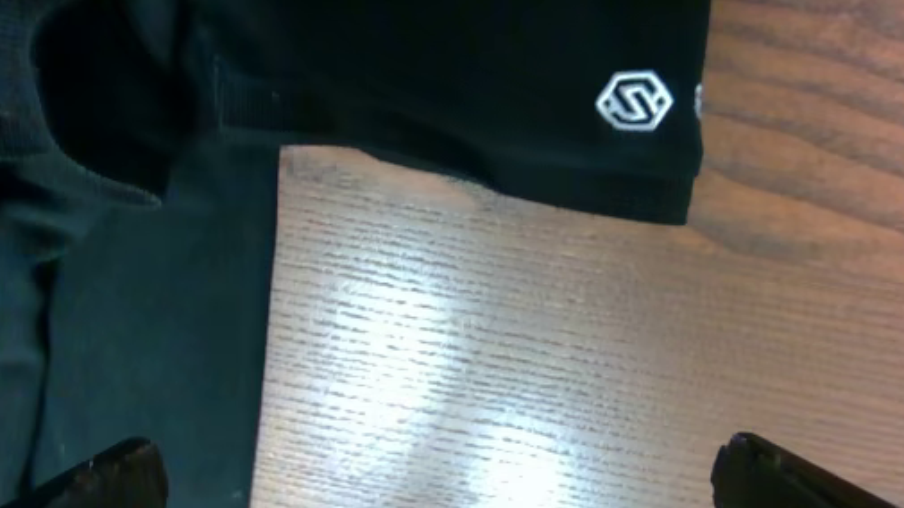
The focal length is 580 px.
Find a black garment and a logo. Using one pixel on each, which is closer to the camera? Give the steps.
Black garment: pixel (101, 72), depth ≈ 12.6 cm
Logo: pixel (634, 102), depth ≈ 15.9 cm
Compare the depths: 12.6 < 15.9
Answer: black garment
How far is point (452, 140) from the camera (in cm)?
16.2
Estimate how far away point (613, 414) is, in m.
0.199
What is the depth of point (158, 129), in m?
0.143
